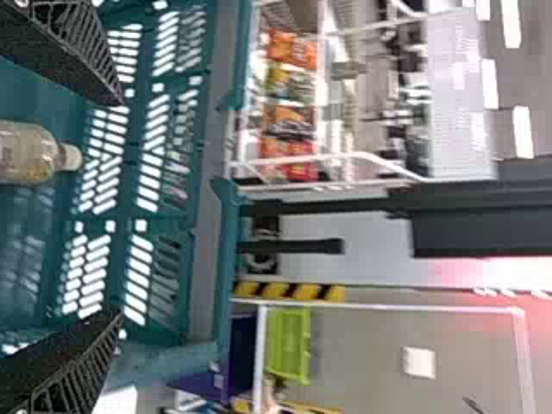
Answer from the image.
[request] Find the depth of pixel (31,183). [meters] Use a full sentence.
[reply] In this image, the depth of pixel (31,183) is roughly 0.40 m.
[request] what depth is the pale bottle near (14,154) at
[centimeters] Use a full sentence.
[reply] The depth of the pale bottle near (14,154) is 36 cm.
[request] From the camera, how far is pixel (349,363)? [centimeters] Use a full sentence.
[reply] The camera sees pixel (349,363) at a depth of 195 cm.
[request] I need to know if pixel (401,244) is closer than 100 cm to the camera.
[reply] Nope
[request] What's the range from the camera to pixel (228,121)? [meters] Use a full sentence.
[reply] Looking through the camera, pixel (228,121) is about 0.41 m away.
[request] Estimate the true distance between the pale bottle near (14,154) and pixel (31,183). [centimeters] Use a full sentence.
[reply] The real-world distance between the pale bottle near (14,154) and pixel (31,183) is approximately 5 cm.
